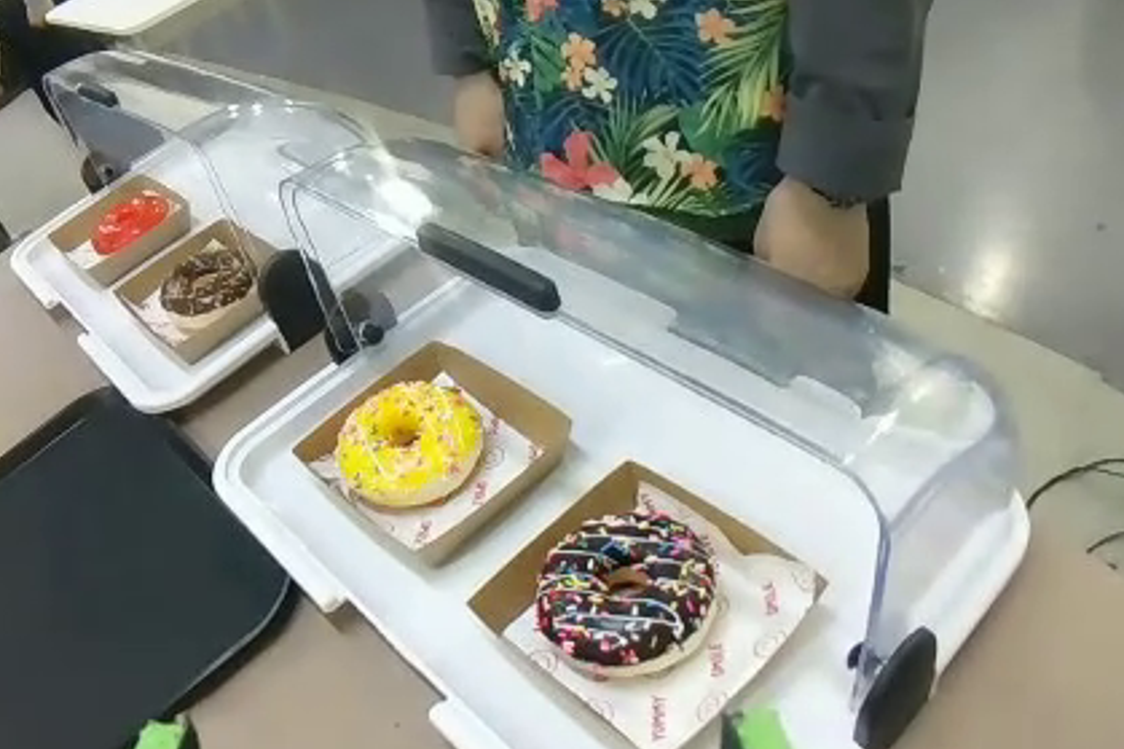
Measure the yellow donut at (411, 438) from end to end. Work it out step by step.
True size ≈ 9.5 cm
Opposite edges: (336, 444), (481, 444)
Size in the image = 481 - 336 = 145 px
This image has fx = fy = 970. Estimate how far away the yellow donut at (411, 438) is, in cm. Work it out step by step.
Depth = focal length * true size / size in the image = 970 * 9.5 / 145 = 63.6 cm
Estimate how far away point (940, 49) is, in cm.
240.4
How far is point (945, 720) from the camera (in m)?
0.407
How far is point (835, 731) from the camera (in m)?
0.409
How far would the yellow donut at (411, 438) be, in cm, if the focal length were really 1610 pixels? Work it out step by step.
Depth = focal length * true size / size in the image = 1610 * 9.5 / 145 = 105.5 cm
